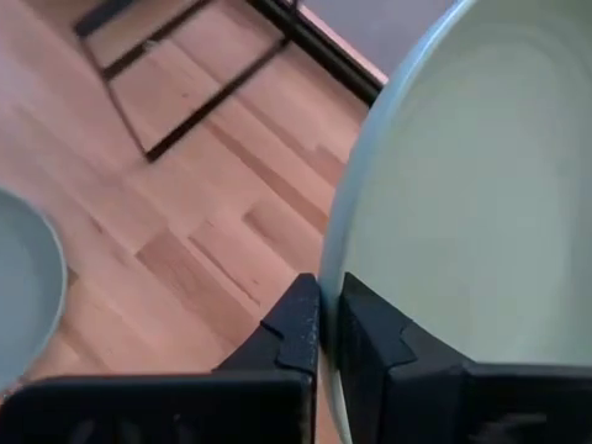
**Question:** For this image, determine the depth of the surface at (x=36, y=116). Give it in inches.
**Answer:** About 14.5 inches.

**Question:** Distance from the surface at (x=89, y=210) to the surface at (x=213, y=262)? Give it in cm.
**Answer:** Around 12.2 centimeters.

